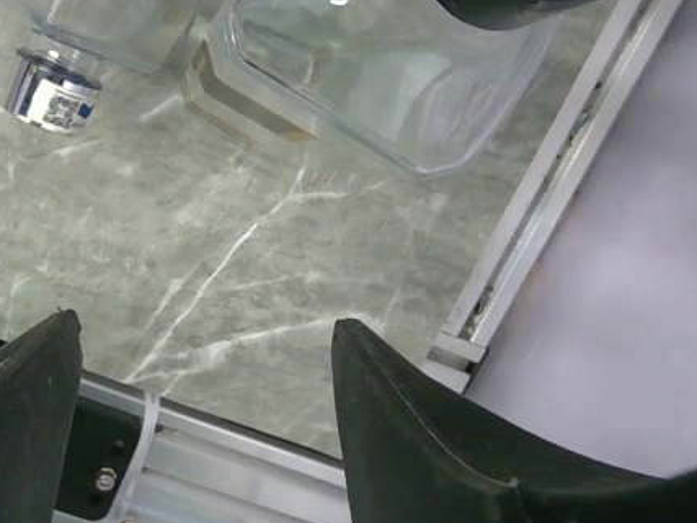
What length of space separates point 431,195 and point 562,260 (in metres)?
0.095

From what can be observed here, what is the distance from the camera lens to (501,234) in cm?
39.3

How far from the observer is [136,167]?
34.0 cm

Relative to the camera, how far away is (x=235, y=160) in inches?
13.74

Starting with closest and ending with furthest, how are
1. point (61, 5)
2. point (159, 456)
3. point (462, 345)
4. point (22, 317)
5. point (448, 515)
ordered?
1. point (448, 515)
2. point (61, 5)
3. point (22, 317)
4. point (159, 456)
5. point (462, 345)

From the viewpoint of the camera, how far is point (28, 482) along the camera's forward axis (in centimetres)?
10.5

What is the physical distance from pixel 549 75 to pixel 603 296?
0.383ft

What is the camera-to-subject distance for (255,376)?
1.280 ft

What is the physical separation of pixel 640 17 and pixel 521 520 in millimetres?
377

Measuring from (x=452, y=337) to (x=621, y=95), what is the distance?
0.155 meters

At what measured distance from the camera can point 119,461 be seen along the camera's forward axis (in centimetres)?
38.5

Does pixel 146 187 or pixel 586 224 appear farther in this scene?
pixel 586 224

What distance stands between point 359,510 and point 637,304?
28.7cm

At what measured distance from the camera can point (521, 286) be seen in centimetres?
42.2

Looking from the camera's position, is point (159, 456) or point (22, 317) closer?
point (22, 317)

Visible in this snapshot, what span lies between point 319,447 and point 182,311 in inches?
4.52

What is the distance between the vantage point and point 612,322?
379 millimetres

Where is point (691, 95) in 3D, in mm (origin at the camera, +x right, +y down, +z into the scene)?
(168, -83, 382)

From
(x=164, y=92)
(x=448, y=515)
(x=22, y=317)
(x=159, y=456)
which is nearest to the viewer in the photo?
(x=448, y=515)

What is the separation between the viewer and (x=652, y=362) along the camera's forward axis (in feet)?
1.138

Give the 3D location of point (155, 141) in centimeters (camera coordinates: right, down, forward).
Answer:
(-9.5, -5.9, 33.8)

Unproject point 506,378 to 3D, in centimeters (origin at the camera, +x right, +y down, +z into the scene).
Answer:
(8.9, 6.7, 43.4)
